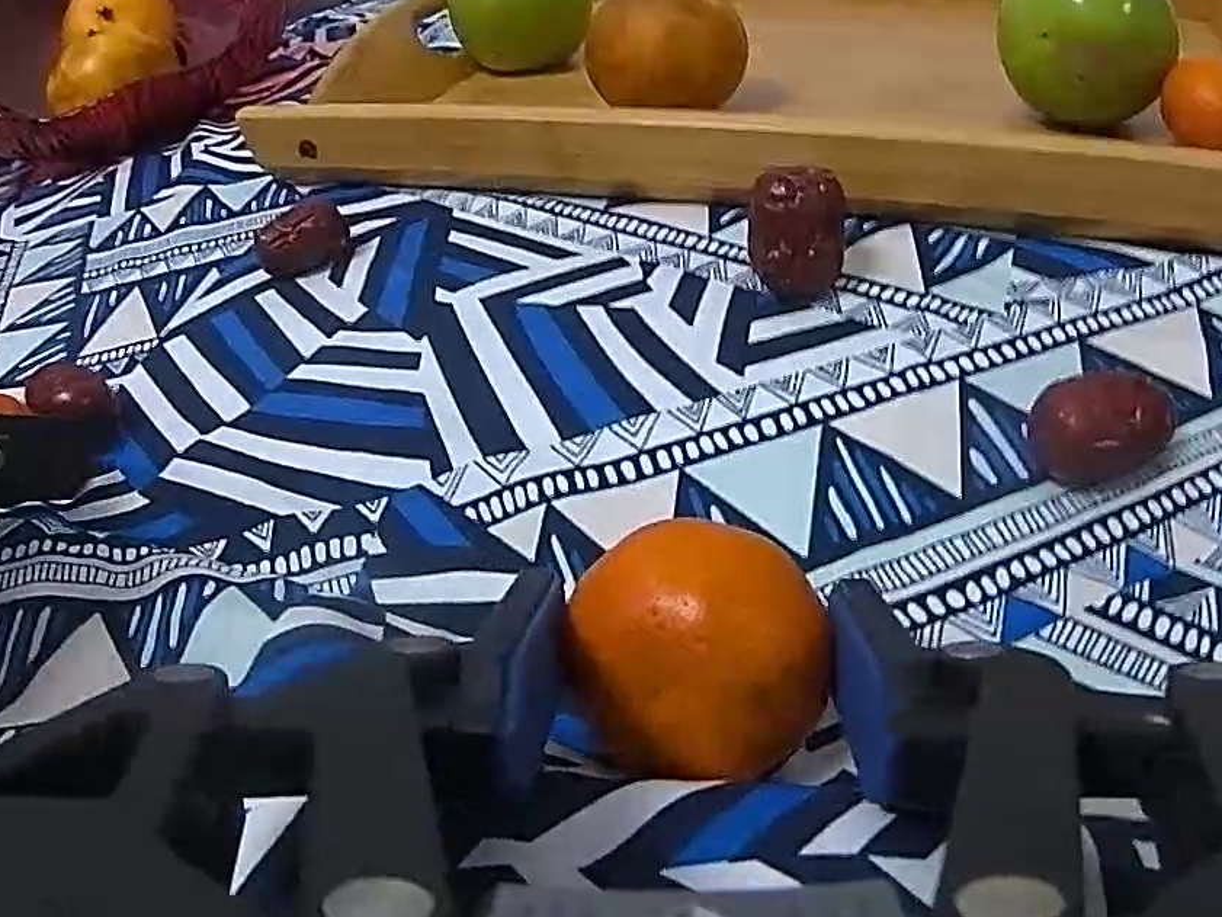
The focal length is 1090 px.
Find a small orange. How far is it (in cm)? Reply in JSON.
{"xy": [699, 650], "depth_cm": 12.0}
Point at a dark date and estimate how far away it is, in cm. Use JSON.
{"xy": [796, 217], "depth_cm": 25.5}
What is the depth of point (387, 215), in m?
0.333
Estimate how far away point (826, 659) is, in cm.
12.6
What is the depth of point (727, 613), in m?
0.121
